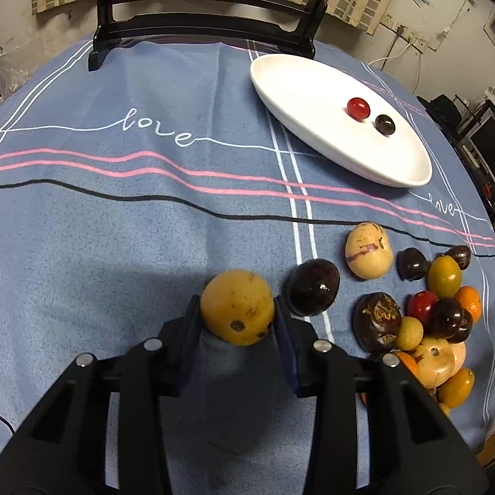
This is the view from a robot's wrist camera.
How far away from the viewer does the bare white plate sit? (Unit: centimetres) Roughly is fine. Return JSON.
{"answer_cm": 25}

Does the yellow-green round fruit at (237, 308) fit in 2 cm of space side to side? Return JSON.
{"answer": false}

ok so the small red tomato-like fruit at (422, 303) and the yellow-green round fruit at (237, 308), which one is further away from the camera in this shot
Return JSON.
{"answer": "small red tomato-like fruit"}

